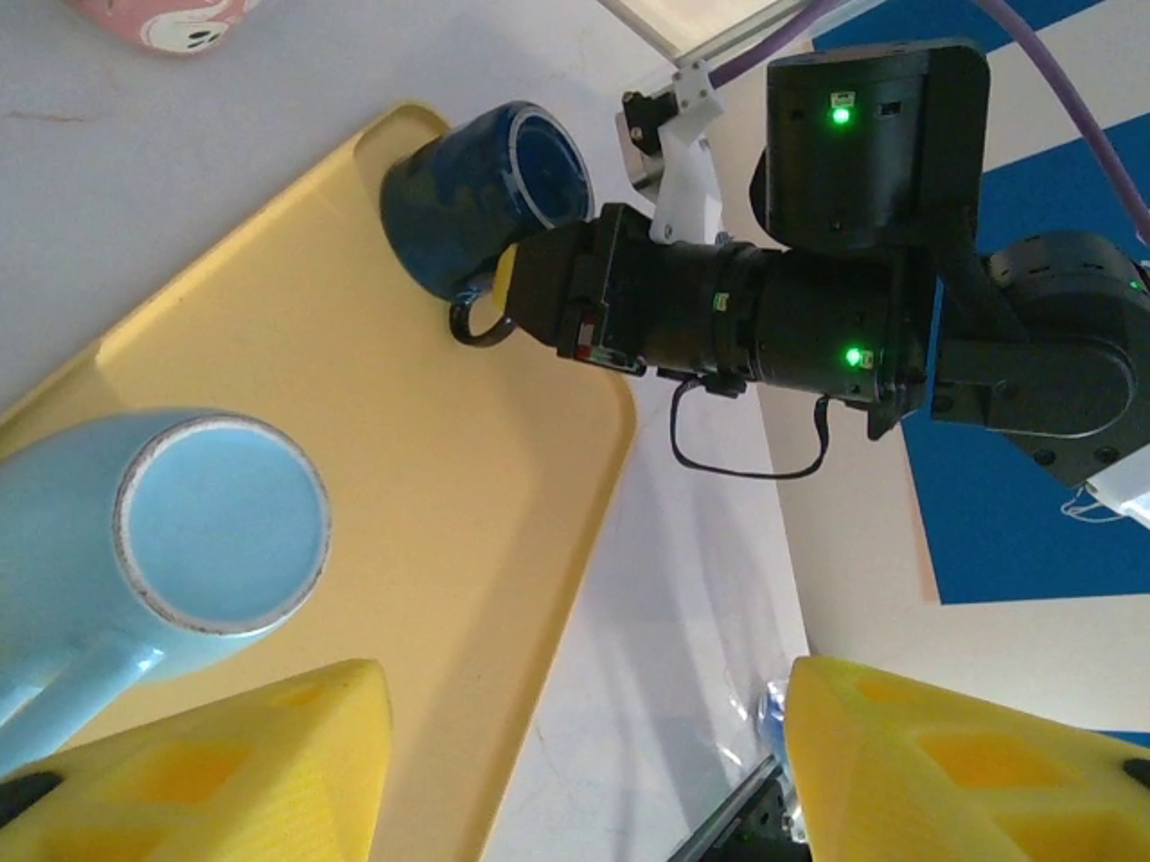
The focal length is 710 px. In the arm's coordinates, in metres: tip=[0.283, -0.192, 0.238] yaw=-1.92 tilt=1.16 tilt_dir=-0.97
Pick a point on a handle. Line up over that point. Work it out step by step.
Handle: at (114, 663)
Spot straight below the gripper: (18, 712)
Gap right in the picture ≈ -0.009 m (measured parallel to the ground, though from here the point appears right of the landing spot)
Gap up in the picture ≈ 0.010 m
Picture right, in the arm's axes = (cos(yaw), sin(yaw)) = (cos(-1.92), sin(-1.92)) = (-0.342, -0.940)
Picture up, in the arm's axes = (-sin(yaw), cos(yaw)) = (0.940, -0.342)
Move = gap right · picture right + gap up · picture up = -0.009 · (-0.342, -0.940) + 0.010 · (0.940, -0.342) = (0.012, 0.005) m
New position = tip + move = (0.283, -0.192) + (0.012, 0.005) = (0.295, -0.187) m
Distance to move = √(0.012² + 0.005²) = 0.013 m
Lined up to begin with (within 0.02 m)? 0.013 < 0.02, so yes
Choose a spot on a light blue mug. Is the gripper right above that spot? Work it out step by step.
Light blue mug: at (166, 534)
Spot straight below the gripper: (18, 712)
Gap right in the picture ≈ -0.009 m (measured parallel to the ground, though from here the point appears right of the landing spot)
Gap up in the picture ≈ 0.038 m
Picture right, in the arm's axes = (cos(yaw), sin(yaw)) = (cos(-1.92), sin(-1.92)) = (-0.342, -0.940)
Picture up, in the arm's axes = (-sin(yaw), cos(yaw)) = (0.940, -0.342)
Move = gap right · picture right + gap up · picture up = -0.009 · (-0.342, -0.940) + 0.038 · (0.940, -0.342) = (0.039, -0.005) m
New position = tip + move = (0.283, -0.192) + (0.039, -0.005) = (0.322, -0.197) m
Distance to move = √(0.039² + (-0.005)²) = 0.039 m
Lined up (within 0.02 m)? 0.039 ≥ 0.02, so no
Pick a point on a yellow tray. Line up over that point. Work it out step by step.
Yellow tray: at (469, 462)
Spot straight below the gripper: (18, 712)
Gap right in the picture ≈ 0.180 m
Gap up in the picture ≈ 0.132 m
Picture right, in the arm's axes = (cos(yaw), sin(yaw)) = (cos(-1.92), sin(-1.92)) = (-0.342, -0.940)
Picture up, in the arm's axes = (-sin(yaw), cos(yaw)) = (0.940, -0.342)
Move = gap right · picture right + gap up · picture up = 0.180 · (-0.342, -0.940) + 0.132 · (0.940, -0.342) = (0.063, -0.214) m
New position = tip + move = (0.283, -0.192) + (0.063, -0.214) = (0.346, -0.406) m
Distance to move = √(0.063² + (-0.214)²) = 0.223 m
Lined up to begin with (within 0.02 m)? 0.223 ≥ 0.02, so no
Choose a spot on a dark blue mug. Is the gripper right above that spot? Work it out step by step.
Dark blue mug: at (500, 180)
Spot straight below the gripper: (18, 712)
Gap right in the picture ≈ 0.111 m
Gap up in the picture ≈ 0.239 m
Picture right, in the arm's axes = (cos(yaw), sin(yaw)) = (cos(-1.92), sin(-1.92)) = (-0.342, -0.940)
Picture up, in the arm's axes = (-sin(yaw), cos(yaw)) = (0.940, -0.342)
Move = gap right · picture right + gap up · picture up = 0.111 · (-0.342, -0.940) + 0.239 · (0.940, -0.342) = (0.187, -0.186) m
New position = tip + move = (0.283, -0.192) + (0.187, -0.186) = (0.470, -0.378) m
Distance to move = √(0.187² + (-0.186)²) = 0.264 m
Lined up (within 0.02 m)? 0.264 ≥ 0.02, so no
